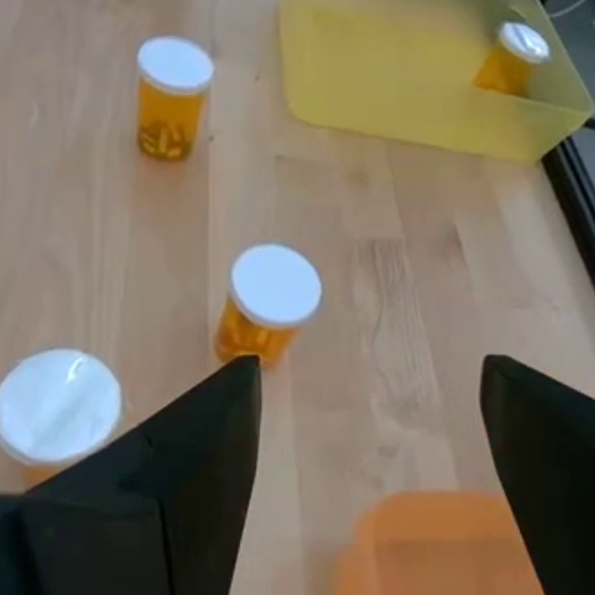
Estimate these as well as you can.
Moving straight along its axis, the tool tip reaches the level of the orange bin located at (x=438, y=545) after 13.1 centimeters.
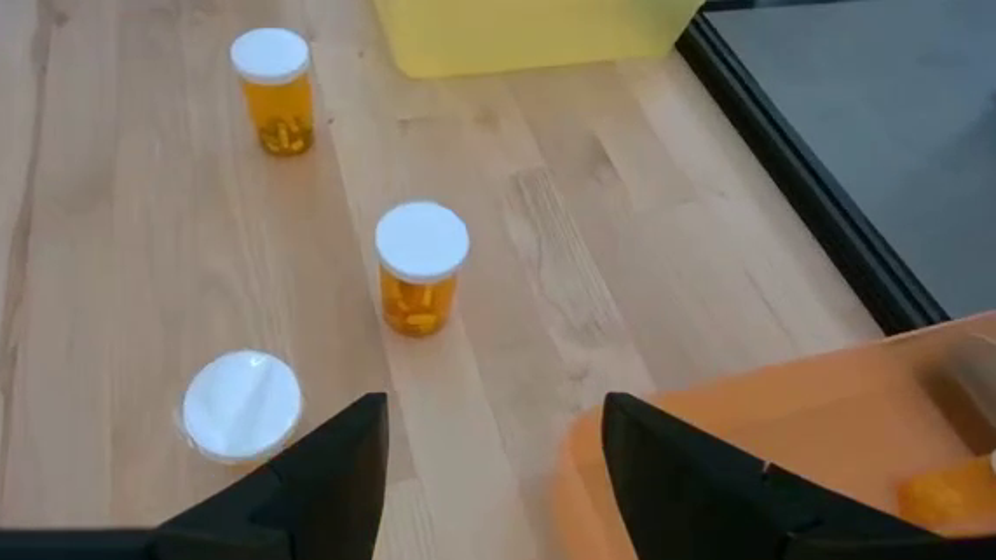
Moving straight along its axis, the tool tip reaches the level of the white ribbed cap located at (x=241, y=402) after 9.9 centimeters.
